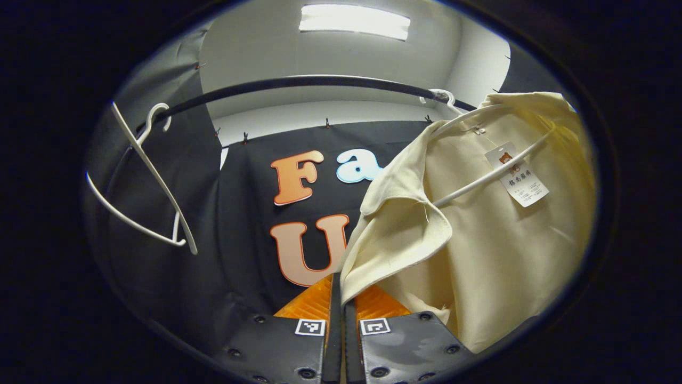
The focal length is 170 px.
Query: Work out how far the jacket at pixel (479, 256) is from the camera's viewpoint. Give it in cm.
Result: 13.0 cm.
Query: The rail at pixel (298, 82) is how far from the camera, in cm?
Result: 19.0 cm.
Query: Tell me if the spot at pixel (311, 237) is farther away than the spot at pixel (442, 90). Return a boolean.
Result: True
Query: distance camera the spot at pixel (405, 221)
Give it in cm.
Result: 15.6 cm.
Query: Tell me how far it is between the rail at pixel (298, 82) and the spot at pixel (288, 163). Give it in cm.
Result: 72.2 cm.
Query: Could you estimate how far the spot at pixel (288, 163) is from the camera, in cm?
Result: 87.6 cm.
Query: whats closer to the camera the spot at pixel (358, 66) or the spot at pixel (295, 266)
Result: The spot at pixel (295, 266).
